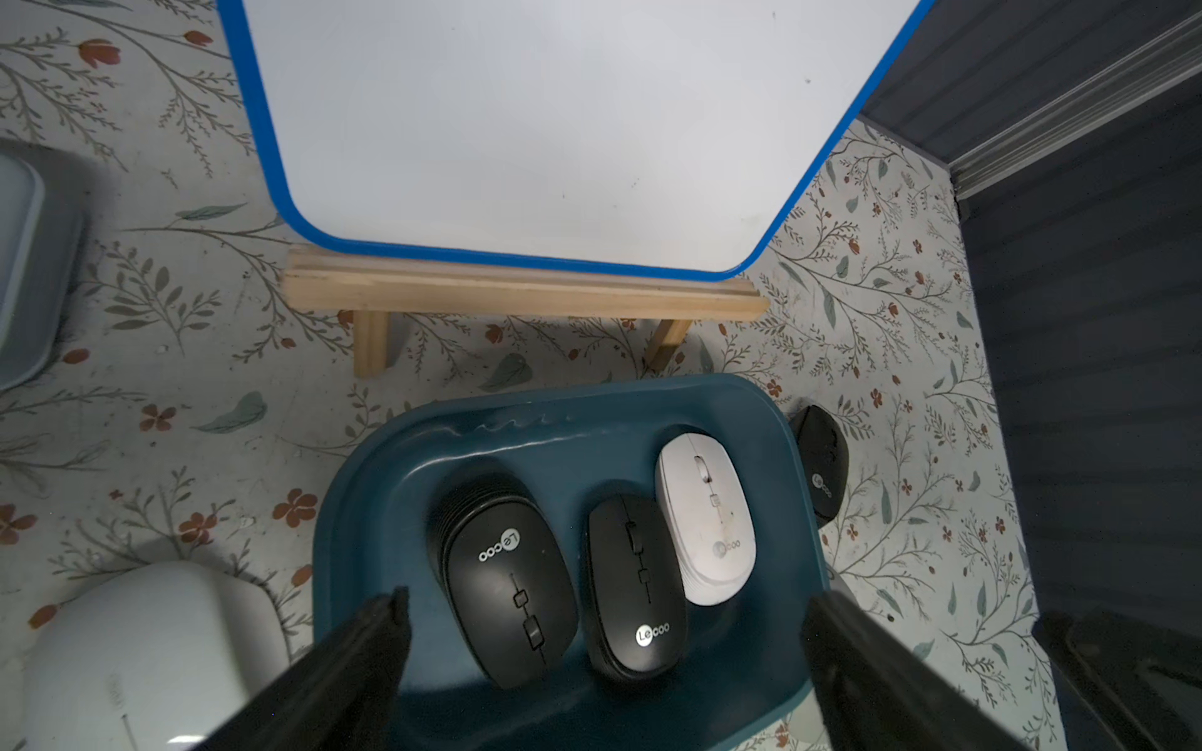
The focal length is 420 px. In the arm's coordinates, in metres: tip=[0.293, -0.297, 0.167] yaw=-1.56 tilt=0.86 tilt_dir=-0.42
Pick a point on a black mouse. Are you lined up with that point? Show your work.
Black mouse: pixel (508, 579)
Where the gripper would land if it went straight down: (490, 559)
Gap right in the image ≈ 0.010 m
Gap up in the image ≈ -0.009 m
Image right, in the arm's axes = (cos(yaw), sin(yaw)) = (cos(-1.56), sin(-1.56)) = (0.011, -1.000)
Image up, in the arm's axes = (-sin(yaw), cos(yaw)) = (1.000, 0.011)
Move = gap right · image right + gap up · image up = 0.010 · (0.011, -1.000) + (-0.009) · (1.000, 0.011) = (-0.009, -0.010) m
New position = tip + move = (0.293, -0.297) + (-0.009, -0.010) = (0.284, -0.307) m
Distance to move = √((-0.009)² + (-0.010)²) = 0.013 m
Lined up (within 0.02 m)? 0.013 < 0.02, so yes
